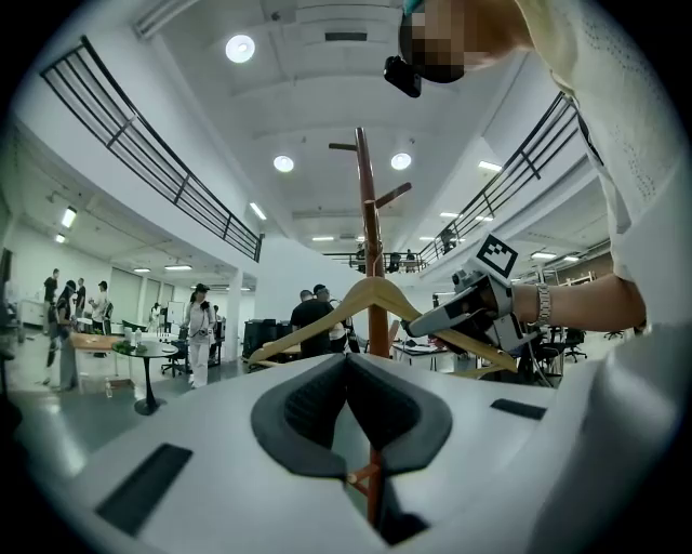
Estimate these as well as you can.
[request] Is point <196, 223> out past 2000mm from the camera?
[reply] yes
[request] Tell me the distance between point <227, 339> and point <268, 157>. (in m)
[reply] Around 5.259m.
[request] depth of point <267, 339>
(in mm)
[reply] Looks like 3796mm.
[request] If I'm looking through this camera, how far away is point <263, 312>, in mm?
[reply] The depth is 4627mm.
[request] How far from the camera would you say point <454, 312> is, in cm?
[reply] Maybe 19.9cm.
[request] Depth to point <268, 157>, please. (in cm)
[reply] 383.8cm or so.
